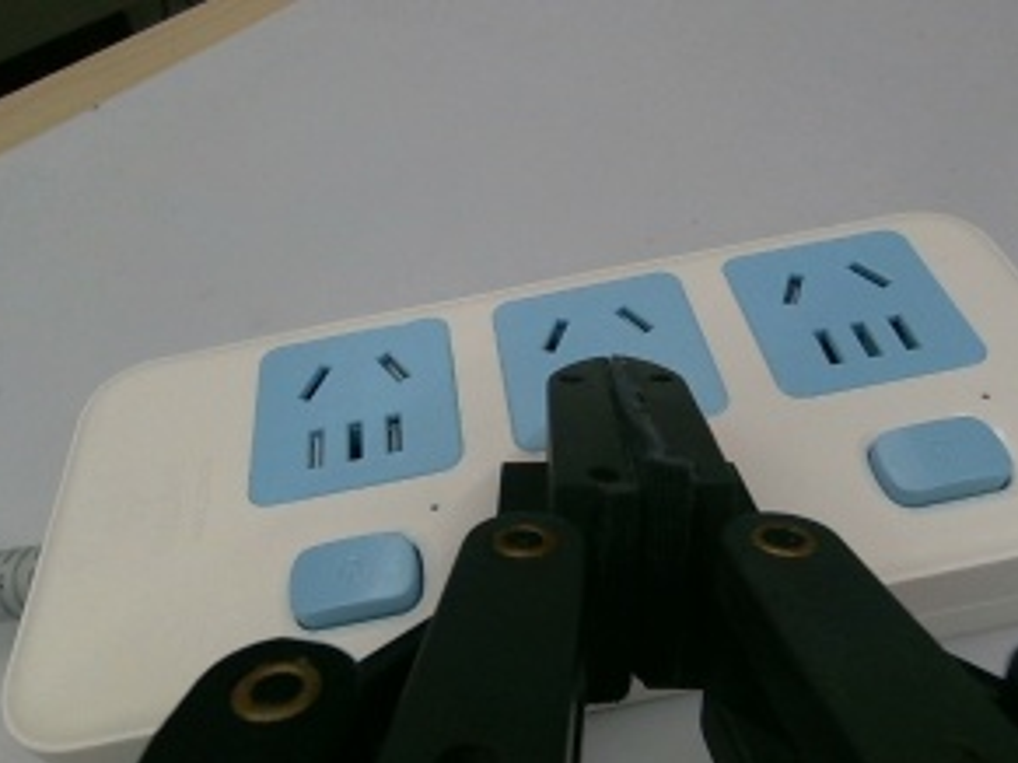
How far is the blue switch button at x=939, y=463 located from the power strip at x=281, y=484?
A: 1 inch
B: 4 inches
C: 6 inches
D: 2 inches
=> B
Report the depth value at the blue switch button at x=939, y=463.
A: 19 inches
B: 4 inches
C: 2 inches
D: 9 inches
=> B
